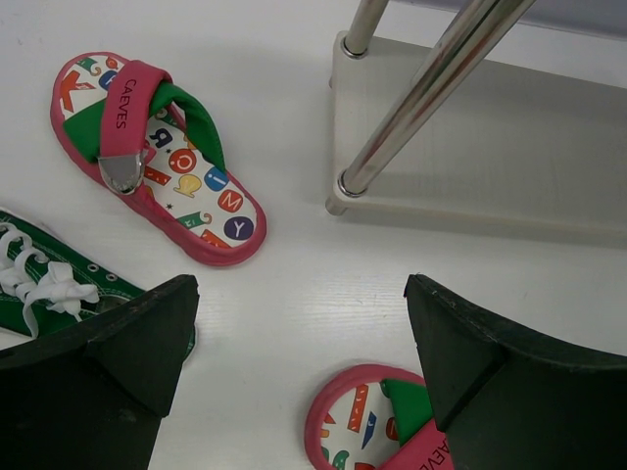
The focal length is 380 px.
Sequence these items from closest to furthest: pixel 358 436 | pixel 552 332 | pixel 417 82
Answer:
1. pixel 417 82
2. pixel 358 436
3. pixel 552 332

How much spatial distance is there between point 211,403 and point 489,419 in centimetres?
32.1

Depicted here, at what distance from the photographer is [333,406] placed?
341mm

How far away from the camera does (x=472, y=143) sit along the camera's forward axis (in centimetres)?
41.5

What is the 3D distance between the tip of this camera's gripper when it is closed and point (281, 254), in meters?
0.254

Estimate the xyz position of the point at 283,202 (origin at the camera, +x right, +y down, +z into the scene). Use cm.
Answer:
(-3.5, -4.1, 41.7)

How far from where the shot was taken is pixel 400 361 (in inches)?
15.75

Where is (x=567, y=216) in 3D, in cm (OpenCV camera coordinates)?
(27.6, -2.6, 41.7)

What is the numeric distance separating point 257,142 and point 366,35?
6.22 inches

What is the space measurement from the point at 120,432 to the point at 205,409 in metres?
0.283

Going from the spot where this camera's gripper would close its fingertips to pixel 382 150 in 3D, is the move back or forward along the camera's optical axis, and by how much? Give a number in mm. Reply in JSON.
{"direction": "forward", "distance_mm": 138}

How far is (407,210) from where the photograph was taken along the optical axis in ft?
1.243

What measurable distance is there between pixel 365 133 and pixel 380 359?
232 millimetres

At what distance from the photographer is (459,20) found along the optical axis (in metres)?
0.181

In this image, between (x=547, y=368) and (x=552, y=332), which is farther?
(x=552, y=332)

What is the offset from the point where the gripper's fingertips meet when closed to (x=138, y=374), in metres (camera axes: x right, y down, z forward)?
(-0.042, 0.020, -0.048)

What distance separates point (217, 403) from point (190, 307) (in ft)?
0.809

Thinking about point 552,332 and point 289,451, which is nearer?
point 289,451

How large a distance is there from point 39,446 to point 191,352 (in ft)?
1.000

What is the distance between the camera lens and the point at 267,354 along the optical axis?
1.223 ft

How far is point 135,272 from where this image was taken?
36.4 centimetres

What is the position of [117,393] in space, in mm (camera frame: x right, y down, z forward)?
(-48, 37, 91)

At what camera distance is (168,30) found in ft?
1.437

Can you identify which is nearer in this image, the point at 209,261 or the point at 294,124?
the point at 209,261

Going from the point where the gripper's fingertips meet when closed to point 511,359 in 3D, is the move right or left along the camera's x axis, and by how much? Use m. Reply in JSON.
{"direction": "right", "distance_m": 0.043}

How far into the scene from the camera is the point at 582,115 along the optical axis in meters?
0.465

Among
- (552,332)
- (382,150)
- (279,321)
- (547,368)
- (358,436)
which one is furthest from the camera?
(552,332)
